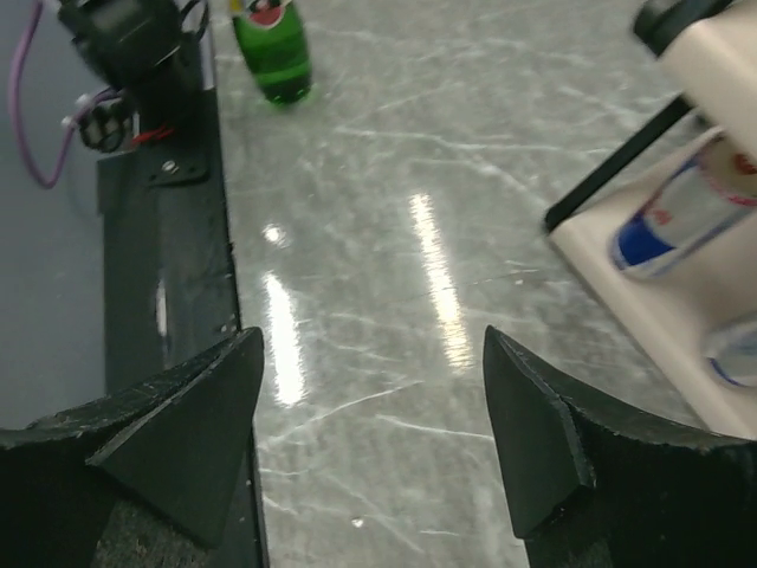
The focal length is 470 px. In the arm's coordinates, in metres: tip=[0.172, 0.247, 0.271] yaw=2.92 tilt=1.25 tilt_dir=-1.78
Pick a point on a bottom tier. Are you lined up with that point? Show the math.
Bottom tier: at (671, 310)
Where the gripper would land if lowered straight down: (393, 416)
Offset right in the picture ≈ 0.232 m
Offset up in the picture ≈ 0.083 m
Picture right, in the arm's axes = (cos(yaw), sin(yaw)) = (cos(2.92), sin(2.92)) = (-0.976, 0.220)
Picture up, in the arm's axes = (-sin(yaw), cos(yaw)) = (-0.220, -0.976)
Move = offset right × picture right + offset up × picture up = 0.232 × (-0.976, 0.220) + 0.083 × (-0.220, -0.976) = (-0.245, -0.030) m
Goal = tip + move = (0.172, 0.247) + (-0.245, -0.030) = (-0.073, 0.217) m
Distance to move = √((-0.245)² + (-0.030)²) = 0.247 m
Lined up (within 0.02 m)? 0.247 ≥ 0.02, so no
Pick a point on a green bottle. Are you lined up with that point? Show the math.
Green bottle: at (269, 30)
Where the gripper would land if lowered straight down: (393, 416)
Offset right in the picture ≈ -0.109 m
Offset up in the picture ≈ 0.322 m
Picture right, in the arm's axes = (cos(yaw), sin(yaw)) = (cos(2.92), sin(2.92)) = (-0.976, 0.220)
Picture up, in the arm's axes = (-sin(yaw), cos(yaw)) = (-0.220, -0.976)
Move = offset right × picture right + offset up × picture up = -0.109 × (-0.976, 0.220) + 0.322 × (-0.220, -0.976) = (0.036, -0.338) m
Goal = tip + move = (0.172, 0.247) + (0.036, -0.338) = (0.208, -0.091) m
Distance to move = √(0.036² + (-0.338)²) = 0.340 m
Lined up (within 0.02 m)? 0.340 ≥ 0.02, so no
